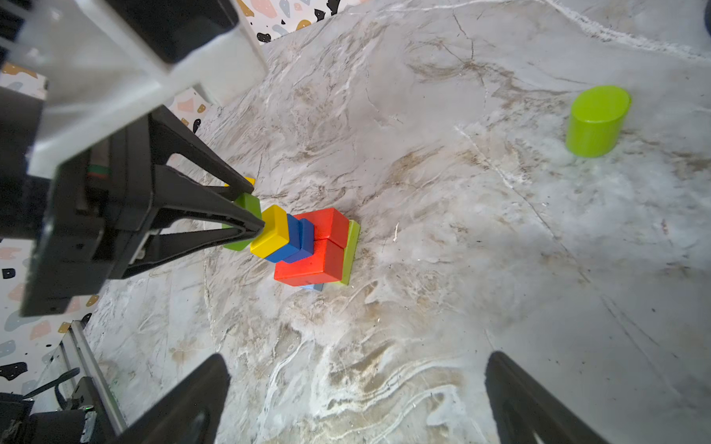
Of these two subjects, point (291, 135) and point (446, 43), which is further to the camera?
point (291, 135)

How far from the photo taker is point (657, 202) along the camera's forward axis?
6.55 inches

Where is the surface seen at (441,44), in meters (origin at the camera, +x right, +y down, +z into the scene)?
(0.108, -0.209, 0.326)

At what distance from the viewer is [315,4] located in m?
0.553

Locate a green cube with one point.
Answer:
(250,203)

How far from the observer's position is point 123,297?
50.9cm

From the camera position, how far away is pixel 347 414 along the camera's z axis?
0.708ft

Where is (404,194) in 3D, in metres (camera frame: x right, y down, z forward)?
(0.050, -0.026, 0.269)

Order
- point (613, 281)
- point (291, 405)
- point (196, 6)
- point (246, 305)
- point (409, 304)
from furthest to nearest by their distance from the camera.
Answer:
point (246, 305)
point (291, 405)
point (409, 304)
point (613, 281)
point (196, 6)

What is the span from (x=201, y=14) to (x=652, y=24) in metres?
0.325

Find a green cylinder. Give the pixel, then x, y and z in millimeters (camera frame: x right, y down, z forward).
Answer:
(597, 120), at (156, -61, 168)

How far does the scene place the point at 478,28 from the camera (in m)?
0.304

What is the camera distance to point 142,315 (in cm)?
44.7

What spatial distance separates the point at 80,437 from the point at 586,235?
0.617 meters

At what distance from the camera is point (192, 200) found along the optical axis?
132 mm

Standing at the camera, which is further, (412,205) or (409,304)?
(412,205)

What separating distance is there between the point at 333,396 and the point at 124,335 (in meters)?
0.433

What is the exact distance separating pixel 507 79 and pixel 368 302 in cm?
24.3

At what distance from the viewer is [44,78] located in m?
0.088
